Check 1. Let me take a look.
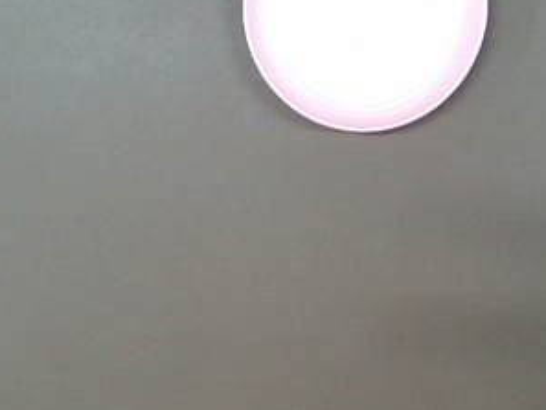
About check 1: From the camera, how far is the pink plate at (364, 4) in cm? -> 59.6
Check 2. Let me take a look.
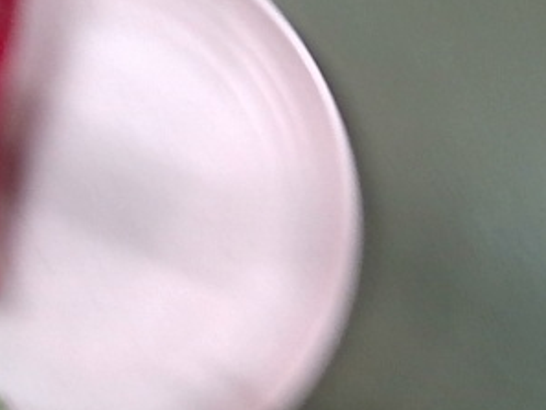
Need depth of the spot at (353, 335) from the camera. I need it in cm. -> 26.7
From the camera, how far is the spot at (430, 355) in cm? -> 26.9
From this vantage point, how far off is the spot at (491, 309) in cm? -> 26.6
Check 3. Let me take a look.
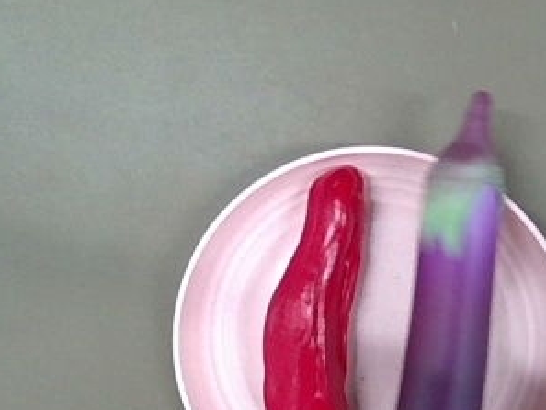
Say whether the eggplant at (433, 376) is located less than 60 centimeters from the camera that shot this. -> Yep
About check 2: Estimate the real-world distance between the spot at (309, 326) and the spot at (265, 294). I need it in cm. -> 2.0
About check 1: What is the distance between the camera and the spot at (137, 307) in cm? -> 65.9
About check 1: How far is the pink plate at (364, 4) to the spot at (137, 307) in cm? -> 33.5
